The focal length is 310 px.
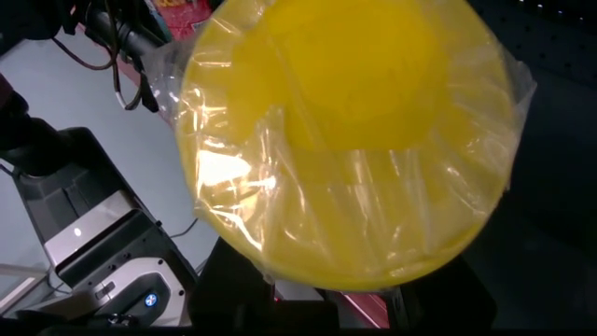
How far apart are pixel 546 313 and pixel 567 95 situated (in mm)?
221

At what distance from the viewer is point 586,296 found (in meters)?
0.25

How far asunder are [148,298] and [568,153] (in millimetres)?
536

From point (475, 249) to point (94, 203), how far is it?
1.767 ft

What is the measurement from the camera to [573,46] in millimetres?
310

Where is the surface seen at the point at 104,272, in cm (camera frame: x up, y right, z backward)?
(-16.0, -28.9, -45.7)

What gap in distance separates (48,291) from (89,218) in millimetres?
1276

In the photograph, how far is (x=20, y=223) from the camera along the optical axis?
4.972 ft

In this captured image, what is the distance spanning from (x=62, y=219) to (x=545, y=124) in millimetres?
666

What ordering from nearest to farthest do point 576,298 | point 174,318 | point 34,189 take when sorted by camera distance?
point 576,298, point 174,318, point 34,189

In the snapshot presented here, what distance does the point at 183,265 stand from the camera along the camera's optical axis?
45.3 centimetres

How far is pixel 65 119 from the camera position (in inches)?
70.75

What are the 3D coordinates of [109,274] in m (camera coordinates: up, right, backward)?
(-0.163, -0.280, -0.453)

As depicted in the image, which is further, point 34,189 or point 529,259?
point 34,189

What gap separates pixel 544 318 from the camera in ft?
0.81

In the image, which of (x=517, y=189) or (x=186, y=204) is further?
(x=186, y=204)

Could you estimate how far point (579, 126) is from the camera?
301mm

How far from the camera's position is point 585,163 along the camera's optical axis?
0.29m

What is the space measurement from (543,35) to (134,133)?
175.0 centimetres

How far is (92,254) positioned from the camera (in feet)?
1.51

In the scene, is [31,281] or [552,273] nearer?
[552,273]

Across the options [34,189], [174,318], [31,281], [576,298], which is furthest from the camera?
[31,281]

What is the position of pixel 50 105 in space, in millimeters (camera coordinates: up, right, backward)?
(374, -1512, -1862)
